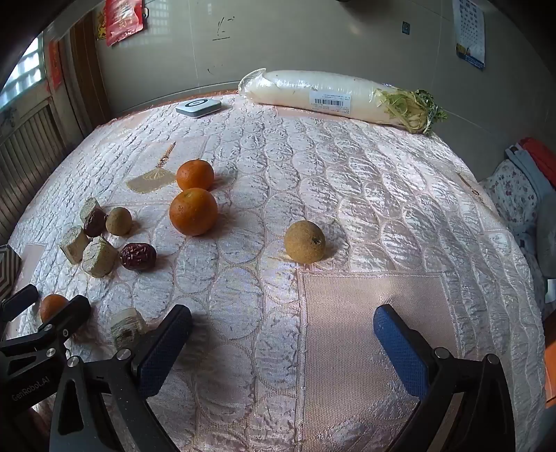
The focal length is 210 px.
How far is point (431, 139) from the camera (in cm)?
24.3
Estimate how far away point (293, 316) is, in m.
0.112
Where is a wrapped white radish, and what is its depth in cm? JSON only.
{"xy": [334, 96], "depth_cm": 24.3}
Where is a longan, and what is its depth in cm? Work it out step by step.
Pixel: (305, 241)
Opposite edges: (299, 221), (310, 263)
Span in pixels = √((310 - 299)² + (263 - 221)²) = 43 px
Actual span ≈ 2.5 cm
Distance = focal length × actual span / span in pixels = 210 × 2.5 / 43 = 12.2 cm
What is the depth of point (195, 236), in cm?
14.6
